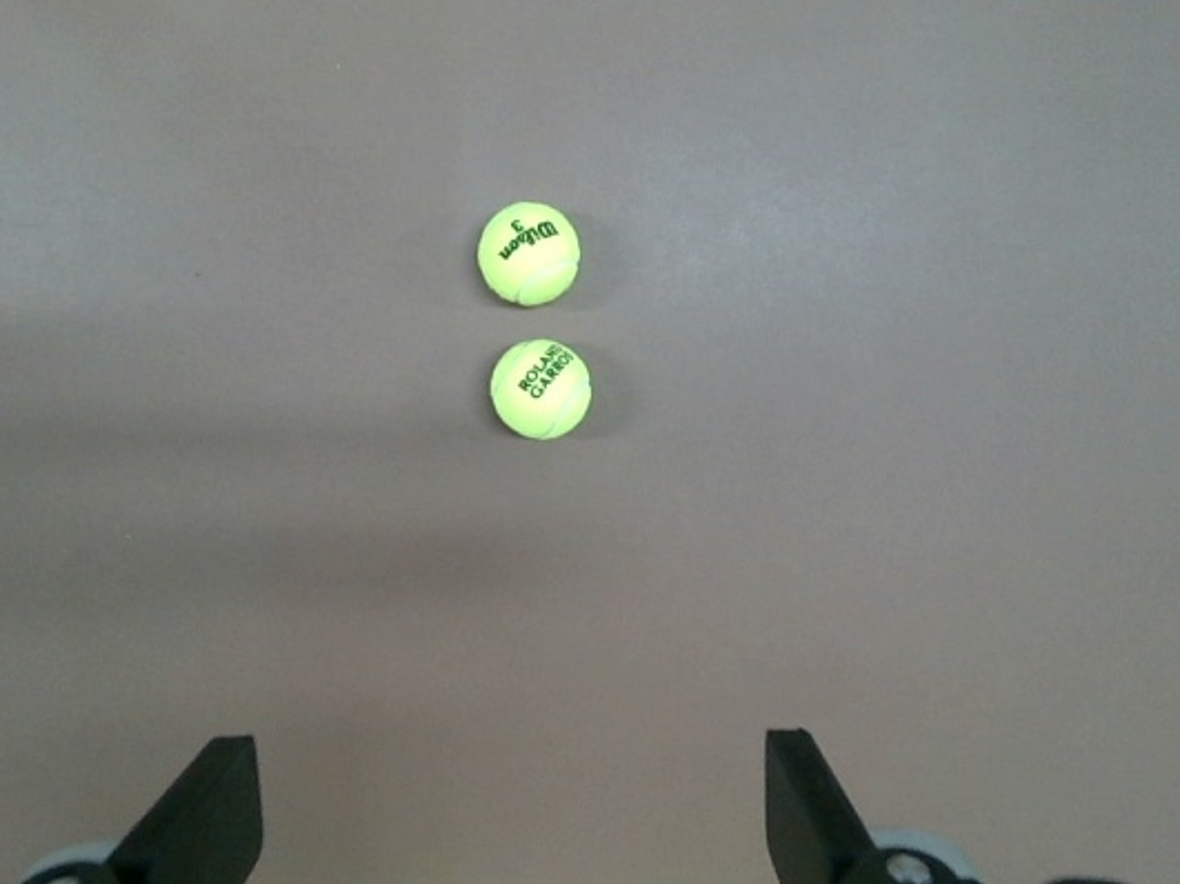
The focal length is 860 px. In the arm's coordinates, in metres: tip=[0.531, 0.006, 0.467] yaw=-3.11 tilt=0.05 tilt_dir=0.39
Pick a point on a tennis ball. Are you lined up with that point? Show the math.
Tennis ball: pixel (527, 252)
Spot straight below the gripper: (577, 430)
Error right in the image ≈ -0.030 m
Error up in the image ≈ 0.125 m
Image right, in the arm's axes = (cos(yaw), sin(yaw)) = (cos(-3.11), sin(-3.11)) = (-1.000, -0.032)
Image up, in the arm's axes = (-sin(yaw), cos(yaw)) = (0.032, -1.000)
Move = error right · image right + error up · image up = -0.030 · (-1.000, -0.032) + 0.125 · (0.032, -1.000) = (0.034, -0.124) m
New position = tip + move = (0.531, 0.006) + (0.034, -0.124) = (0.565, -0.118) m
Length of the move = √(0.034² + (-0.124)²) = 0.129 m
Lined up (within 0.02 m)? 0.129 ≥ 0.02, so no
